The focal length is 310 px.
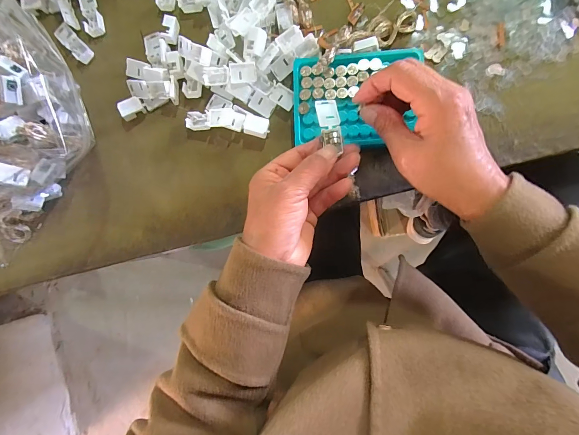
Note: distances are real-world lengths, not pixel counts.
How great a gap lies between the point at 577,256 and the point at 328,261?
0.323 meters

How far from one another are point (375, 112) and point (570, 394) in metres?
0.230

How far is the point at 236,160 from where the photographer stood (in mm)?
341

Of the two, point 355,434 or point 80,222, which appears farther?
point 80,222

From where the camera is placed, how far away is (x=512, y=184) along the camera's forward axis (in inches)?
8.88

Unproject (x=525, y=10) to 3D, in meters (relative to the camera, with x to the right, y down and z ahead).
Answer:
(0.233, -0.204, 0.303)

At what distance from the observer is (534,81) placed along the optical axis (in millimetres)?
306

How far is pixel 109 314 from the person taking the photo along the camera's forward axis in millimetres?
1059

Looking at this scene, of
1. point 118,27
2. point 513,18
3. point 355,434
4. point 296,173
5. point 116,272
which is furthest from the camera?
point 116,272

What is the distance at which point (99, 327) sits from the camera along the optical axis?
106.4cm

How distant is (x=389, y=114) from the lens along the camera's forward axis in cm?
24.6

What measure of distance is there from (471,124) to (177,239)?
0.296 m

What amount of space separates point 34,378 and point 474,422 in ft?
3.966

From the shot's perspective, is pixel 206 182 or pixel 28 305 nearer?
pixel 206 182

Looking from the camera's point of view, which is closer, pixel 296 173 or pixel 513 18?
pixel 296 173

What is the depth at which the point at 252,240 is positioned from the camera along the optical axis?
248mm

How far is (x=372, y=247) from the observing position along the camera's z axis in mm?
1007

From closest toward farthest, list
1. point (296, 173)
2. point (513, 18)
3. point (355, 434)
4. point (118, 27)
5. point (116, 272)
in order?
point (355, 434)
point (296, 173)
point (513, 18)
point (118, 27)
point (116, 272)

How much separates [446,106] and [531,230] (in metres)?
0.105

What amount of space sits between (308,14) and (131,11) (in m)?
0.209

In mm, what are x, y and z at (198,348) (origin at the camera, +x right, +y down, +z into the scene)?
(-74, 106, 250)

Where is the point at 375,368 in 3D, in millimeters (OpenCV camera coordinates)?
(62, 109, 222)

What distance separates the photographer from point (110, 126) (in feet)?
1.152
